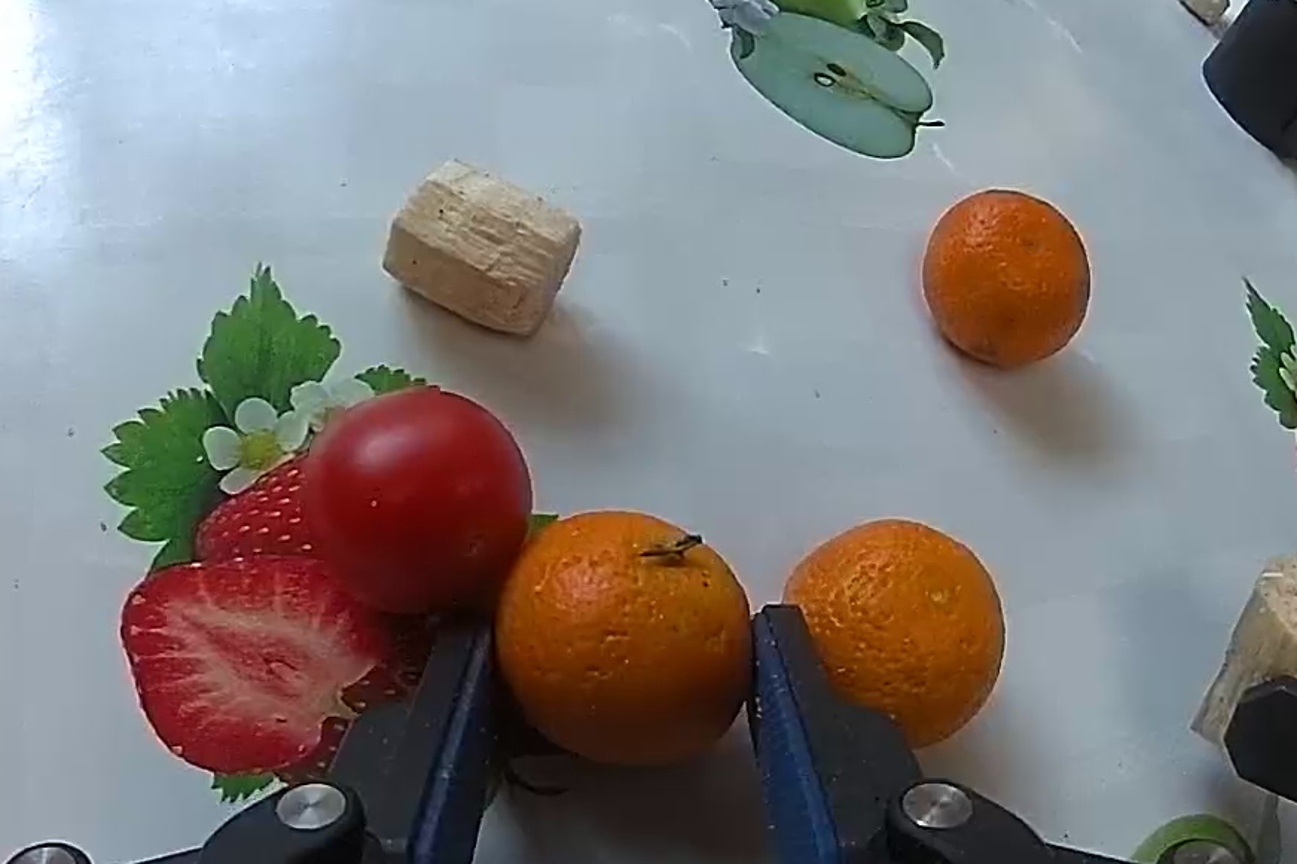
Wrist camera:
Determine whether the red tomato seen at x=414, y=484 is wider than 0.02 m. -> yes
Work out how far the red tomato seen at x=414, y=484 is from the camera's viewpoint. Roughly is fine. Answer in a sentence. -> From where the picture was taken, the red tomato seen at x=414, y=484 is about 0.11 m away.
